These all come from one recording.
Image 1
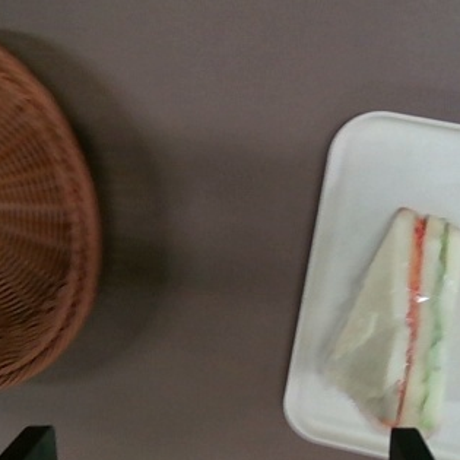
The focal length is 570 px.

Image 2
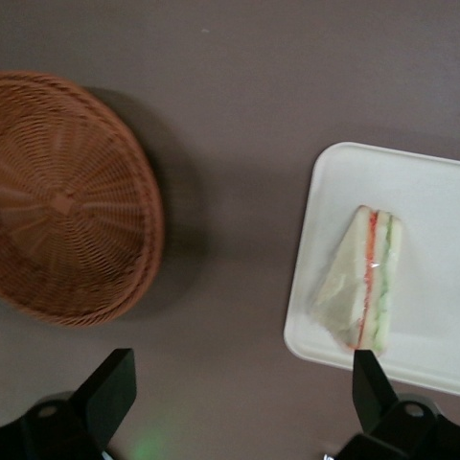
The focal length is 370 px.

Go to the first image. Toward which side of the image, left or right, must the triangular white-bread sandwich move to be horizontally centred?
left

